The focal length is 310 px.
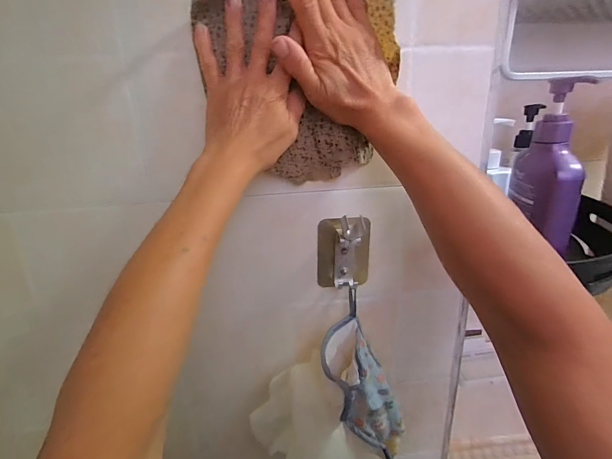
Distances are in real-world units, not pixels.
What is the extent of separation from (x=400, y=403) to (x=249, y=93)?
1.535 feet

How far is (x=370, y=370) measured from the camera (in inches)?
15.82

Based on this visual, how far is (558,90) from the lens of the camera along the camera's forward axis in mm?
311

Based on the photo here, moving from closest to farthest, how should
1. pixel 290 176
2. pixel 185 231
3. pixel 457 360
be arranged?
pixel 185 231 → pixel 290 176 → pixel 457 360

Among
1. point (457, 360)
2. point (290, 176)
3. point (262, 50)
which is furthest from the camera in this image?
point (457, 360)

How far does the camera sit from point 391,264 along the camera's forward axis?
0.42 m

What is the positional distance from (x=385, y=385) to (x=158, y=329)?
1.043ft

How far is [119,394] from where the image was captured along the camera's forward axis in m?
0.16

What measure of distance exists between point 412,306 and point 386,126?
25.8 centimetres

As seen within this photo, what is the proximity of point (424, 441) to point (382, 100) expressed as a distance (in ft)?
1.72

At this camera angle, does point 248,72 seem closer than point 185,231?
No

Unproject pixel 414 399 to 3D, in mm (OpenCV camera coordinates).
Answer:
(162, 257, 486)

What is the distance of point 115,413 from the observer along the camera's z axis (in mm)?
159

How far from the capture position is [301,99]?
30.9cm

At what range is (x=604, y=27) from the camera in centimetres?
45.5

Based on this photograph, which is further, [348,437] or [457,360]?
[457,360]

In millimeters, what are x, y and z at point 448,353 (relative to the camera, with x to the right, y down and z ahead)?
(210, 182, 475)

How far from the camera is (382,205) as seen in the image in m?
0.40

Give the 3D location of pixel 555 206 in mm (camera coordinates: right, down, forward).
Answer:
(256, -25, 334)

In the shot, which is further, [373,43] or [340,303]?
[340,303]

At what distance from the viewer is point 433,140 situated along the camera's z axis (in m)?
0.29

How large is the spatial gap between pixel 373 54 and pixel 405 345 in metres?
0.37

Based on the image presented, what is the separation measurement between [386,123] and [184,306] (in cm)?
23.7
